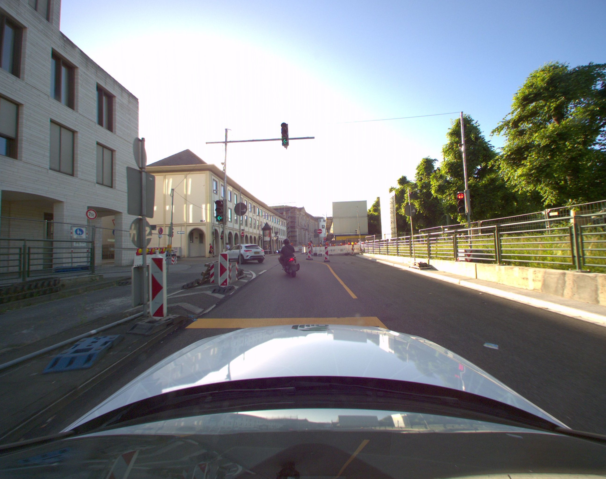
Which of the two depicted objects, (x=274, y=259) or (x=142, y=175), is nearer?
(x=142, y=175)

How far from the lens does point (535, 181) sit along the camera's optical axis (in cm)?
1085

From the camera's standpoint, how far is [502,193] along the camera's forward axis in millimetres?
16839

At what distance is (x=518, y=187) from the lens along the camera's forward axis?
11531 millimetres

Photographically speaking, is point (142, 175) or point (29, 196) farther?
point (29, 196)

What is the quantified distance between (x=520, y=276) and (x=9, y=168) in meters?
19.4

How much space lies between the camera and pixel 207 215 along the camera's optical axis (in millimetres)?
28830

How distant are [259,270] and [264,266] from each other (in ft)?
6.44

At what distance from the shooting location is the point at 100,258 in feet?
55.4

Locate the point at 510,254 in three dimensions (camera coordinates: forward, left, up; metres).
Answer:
(6.70, -6.02, -0.48)

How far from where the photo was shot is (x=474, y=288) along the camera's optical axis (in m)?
6.76

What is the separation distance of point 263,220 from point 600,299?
176ft

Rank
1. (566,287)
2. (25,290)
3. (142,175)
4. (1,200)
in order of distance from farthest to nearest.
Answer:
(1,200) → (25,290) → (566,287) → (142,175)

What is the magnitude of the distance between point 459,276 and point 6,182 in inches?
740

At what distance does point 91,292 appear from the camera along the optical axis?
279 inches

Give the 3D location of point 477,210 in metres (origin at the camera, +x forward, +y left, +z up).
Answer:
(17.18, -12.92, 2.06)

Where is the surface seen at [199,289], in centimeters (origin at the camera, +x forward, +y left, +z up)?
(740, 352, -166)

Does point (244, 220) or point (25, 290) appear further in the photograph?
point (244, 220)

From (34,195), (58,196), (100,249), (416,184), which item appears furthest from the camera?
(416,184)

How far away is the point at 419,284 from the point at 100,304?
918cm

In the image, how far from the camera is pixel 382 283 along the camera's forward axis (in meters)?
7.86

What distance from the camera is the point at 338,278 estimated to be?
9127mm

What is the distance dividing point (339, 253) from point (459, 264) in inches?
851
